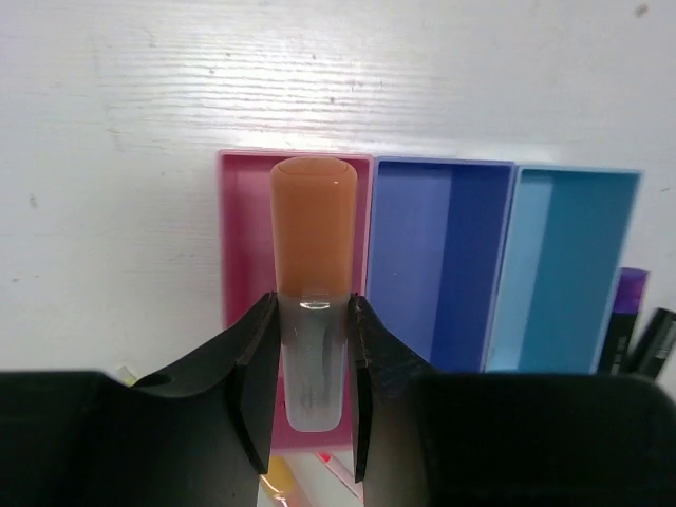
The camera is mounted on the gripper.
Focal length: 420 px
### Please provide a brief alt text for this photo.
A black two-fingered gripper is seen from above a white surface with a row of colourful bins.

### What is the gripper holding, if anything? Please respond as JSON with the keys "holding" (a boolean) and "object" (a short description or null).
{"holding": true, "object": "rounded cylindrical object, orange at one end and translucent at the other"}

### please estimate depth for the light blue bin at (565,275)
(Unit: millimeters) No need to be exact. Tell me briefly.
That's 276 mm.

### Guess how far the dark blue bin at (423,264) is from the lens. (Unit: millimeters) No need to be exact. Tell me briefly.
Depth: 293 mm.

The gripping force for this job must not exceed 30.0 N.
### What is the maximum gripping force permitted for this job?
The maximum permitted gripping force is 30.0 N.

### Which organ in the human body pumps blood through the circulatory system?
The heart

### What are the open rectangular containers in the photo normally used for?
Storing or sorting small items

